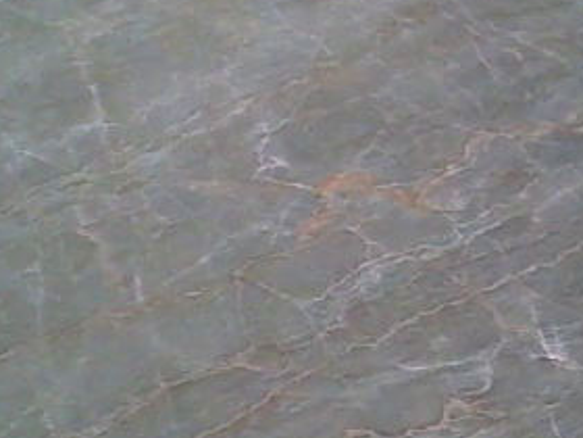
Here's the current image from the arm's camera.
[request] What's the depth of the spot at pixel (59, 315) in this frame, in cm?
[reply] Close to 21.4 centimetres.
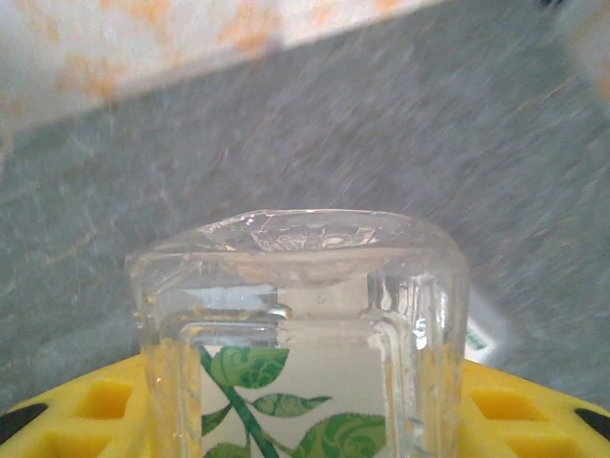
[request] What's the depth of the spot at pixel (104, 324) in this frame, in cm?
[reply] Close to 30.4 centimetres.
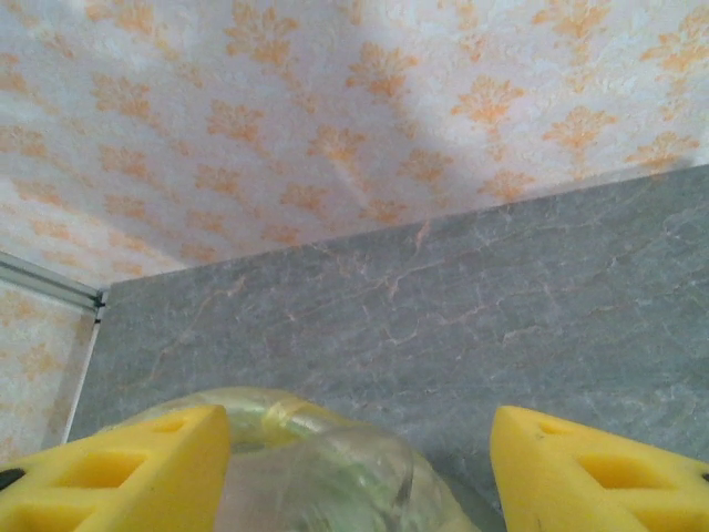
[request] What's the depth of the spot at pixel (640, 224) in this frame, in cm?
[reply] Close to 42.4 centimetres.
